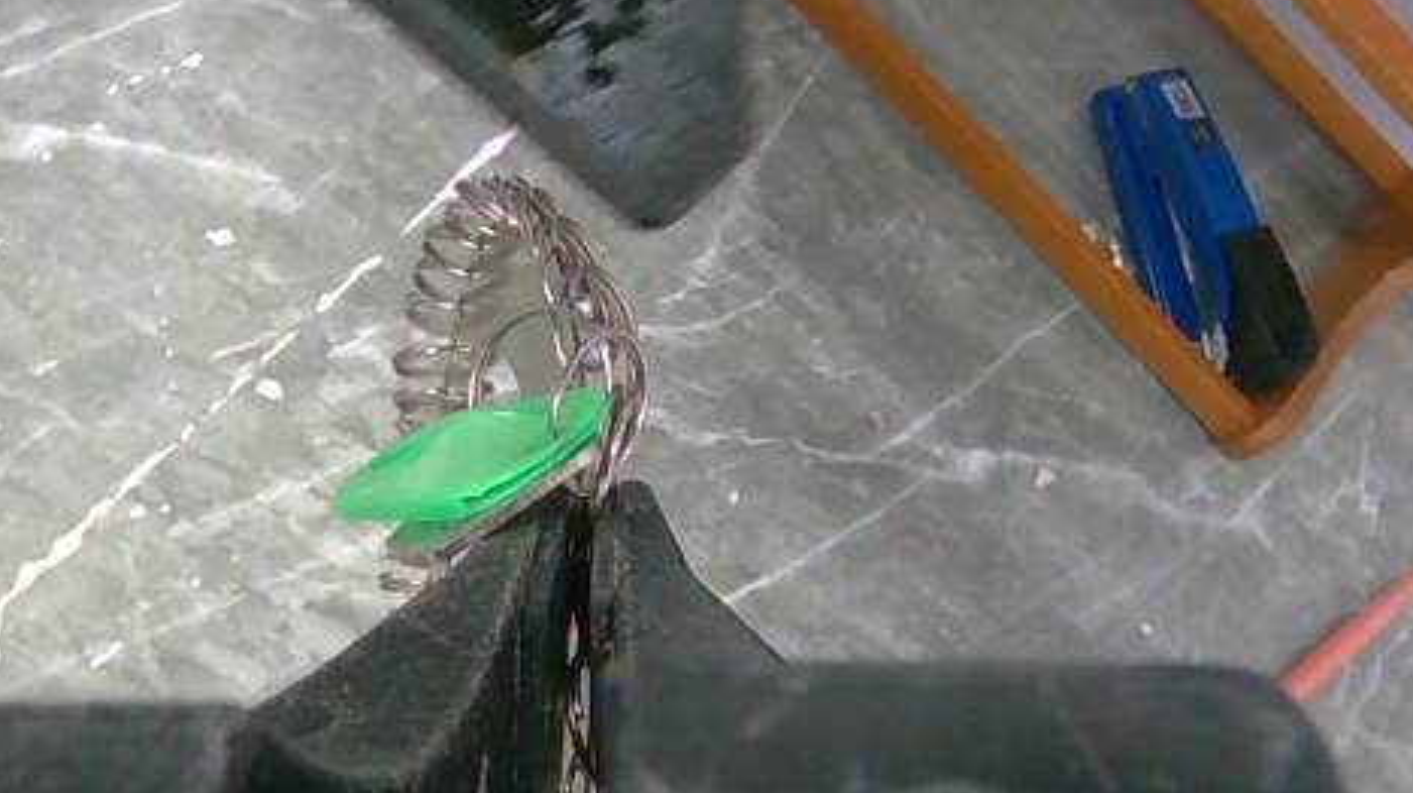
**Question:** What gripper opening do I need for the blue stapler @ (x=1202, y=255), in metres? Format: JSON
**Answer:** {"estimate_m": 0.056}

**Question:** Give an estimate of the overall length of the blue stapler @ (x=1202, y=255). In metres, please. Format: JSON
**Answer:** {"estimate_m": 0.149}

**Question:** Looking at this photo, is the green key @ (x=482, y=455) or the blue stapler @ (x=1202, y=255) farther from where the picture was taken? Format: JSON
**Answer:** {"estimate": "blue stapler"}

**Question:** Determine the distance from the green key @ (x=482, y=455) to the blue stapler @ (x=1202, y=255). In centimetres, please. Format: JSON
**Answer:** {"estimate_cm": 45.6}

